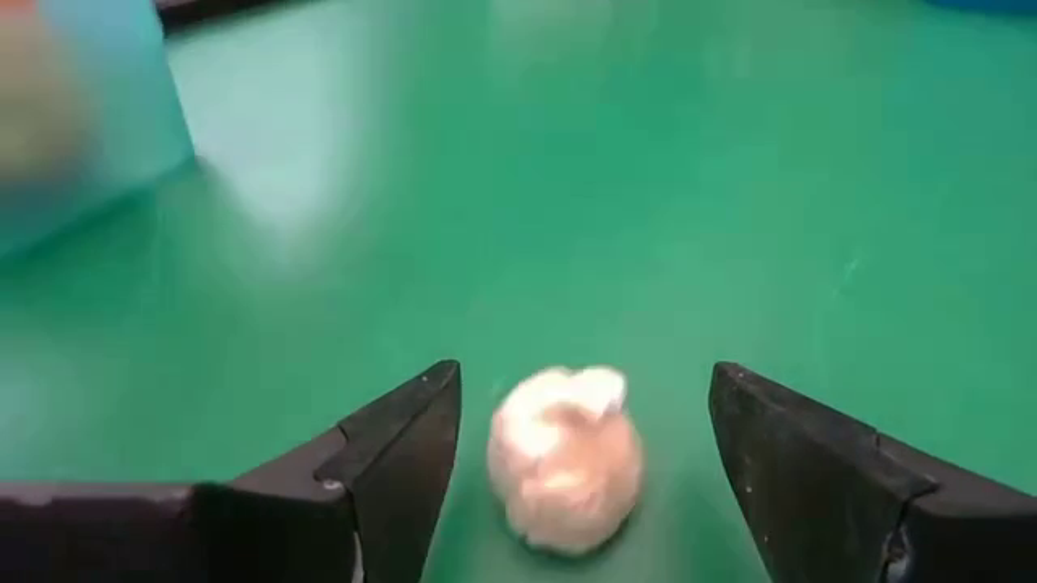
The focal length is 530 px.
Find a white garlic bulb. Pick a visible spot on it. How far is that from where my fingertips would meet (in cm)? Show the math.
Where the fingertips would meet: pixel (571, 388), depth ~ 11.0 cm
White garlic bulb: pixel (566, 459), depth ~ 10.2 cm
Ahead = object depth - fingertip depth = 10.2 - 11.0 = -0.8 cm
Right of the fingertips ~ -0.2 cm
Down from the fingertips ~ 1.3 cm
Total distance = sqrt(ahead**2 + right**2 + down**2) = sqrt((-0.8)**2 + (-0.2)**2 + 1.3**2) = 1.5 cm
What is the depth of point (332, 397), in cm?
14.1
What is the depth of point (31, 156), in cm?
17.5
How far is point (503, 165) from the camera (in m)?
0.227
